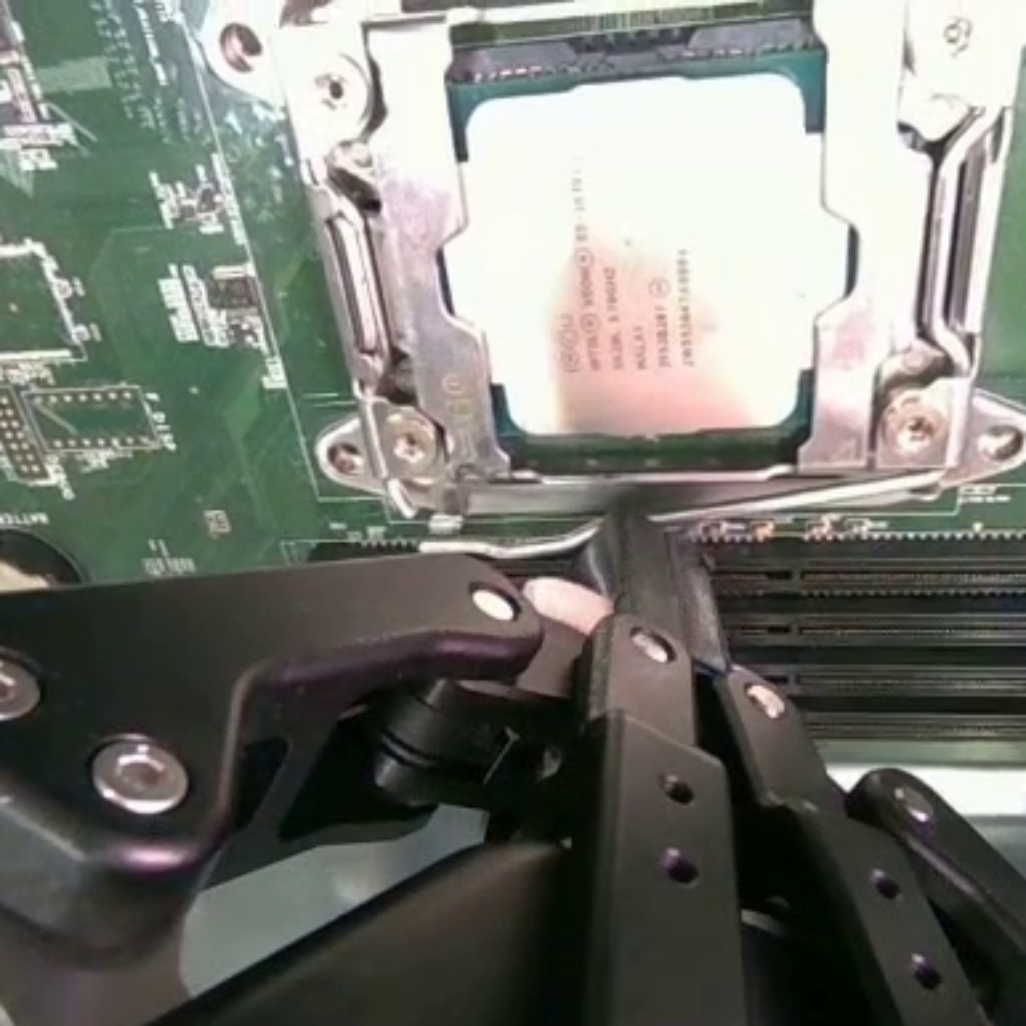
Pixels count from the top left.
> How wide does the socket-seated cpu measure, in cm? Just the number.
4.7
> Which is the more distant of the motherboard and the socket-seated cpu?
motherboard
> How far do you reckon the motherboard located at (70, 349) is from the socket-seated cpu located at (639, 253), in cm? Just the number.
8.8
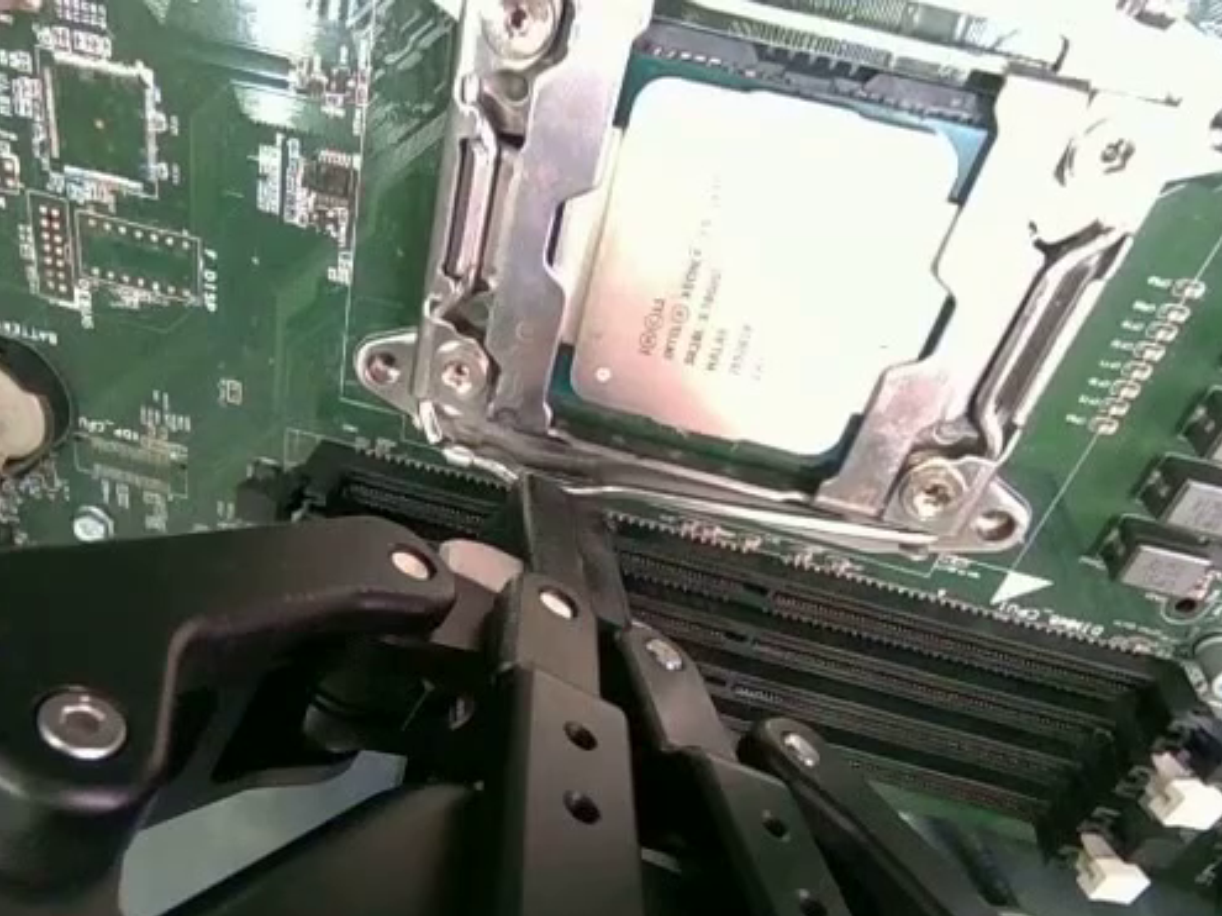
> How wide does the cpu measure, in cm? Just the number.
4.4
> Which is the more distant of the cpu and the green motherboard?
green motherboard
> How far do you reckon the metal-framed socket located at (497, 223) is from the cpu located at (781, 260), in cm? Just the number.
3.7
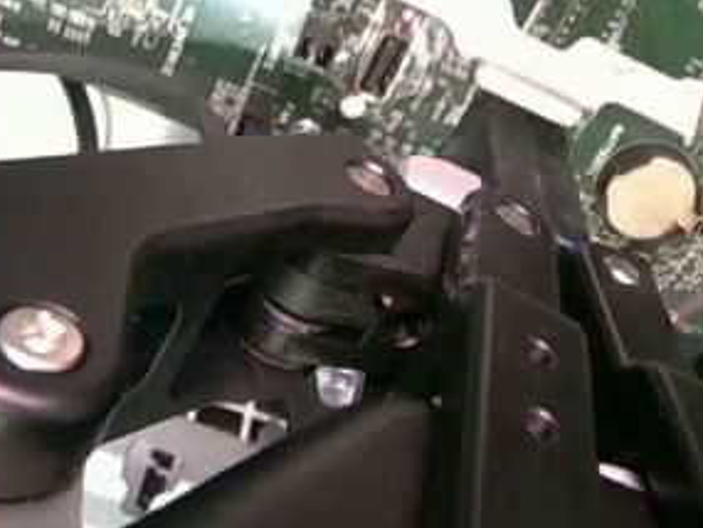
> How wide does the round coin battery measure, in cm? Just the number.
2.1
